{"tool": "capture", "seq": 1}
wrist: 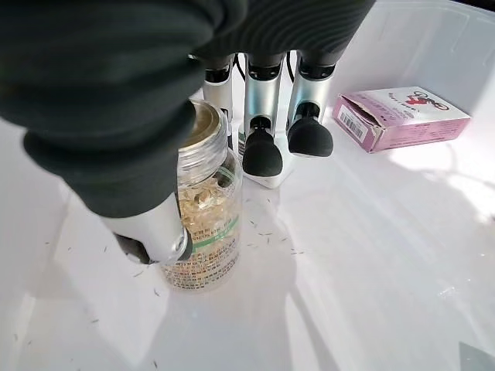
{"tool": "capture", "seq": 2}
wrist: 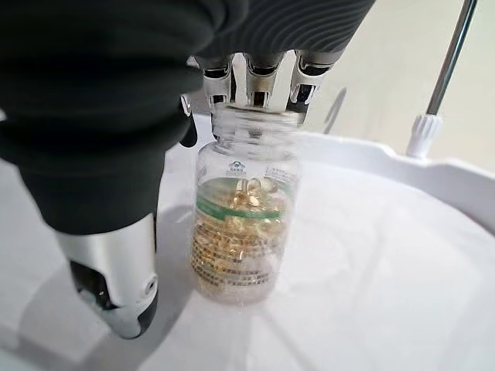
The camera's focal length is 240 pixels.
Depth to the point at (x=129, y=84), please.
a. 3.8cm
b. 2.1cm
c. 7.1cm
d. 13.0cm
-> a. 3.8cm
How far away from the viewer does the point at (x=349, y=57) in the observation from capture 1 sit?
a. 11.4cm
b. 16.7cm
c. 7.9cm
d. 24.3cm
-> d. 24.3cm
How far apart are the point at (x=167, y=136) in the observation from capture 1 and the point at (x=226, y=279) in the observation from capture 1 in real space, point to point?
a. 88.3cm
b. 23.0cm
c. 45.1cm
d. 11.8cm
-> d. 11.8cm
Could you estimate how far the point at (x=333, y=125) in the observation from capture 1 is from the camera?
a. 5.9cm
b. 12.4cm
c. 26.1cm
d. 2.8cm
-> c. 26.1cm
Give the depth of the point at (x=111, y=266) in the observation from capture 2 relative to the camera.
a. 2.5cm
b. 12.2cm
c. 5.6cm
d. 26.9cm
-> c. 5.6cm
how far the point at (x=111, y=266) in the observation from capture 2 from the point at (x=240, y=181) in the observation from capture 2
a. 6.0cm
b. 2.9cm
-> a. 6.0cm
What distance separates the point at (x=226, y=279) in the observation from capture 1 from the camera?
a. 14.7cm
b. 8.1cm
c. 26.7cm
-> a. 14.7cm
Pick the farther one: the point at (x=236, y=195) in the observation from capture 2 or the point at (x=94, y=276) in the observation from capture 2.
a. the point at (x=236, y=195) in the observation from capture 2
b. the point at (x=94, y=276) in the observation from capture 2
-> a. the point at (x=236, y=195) in the observation from capture 2
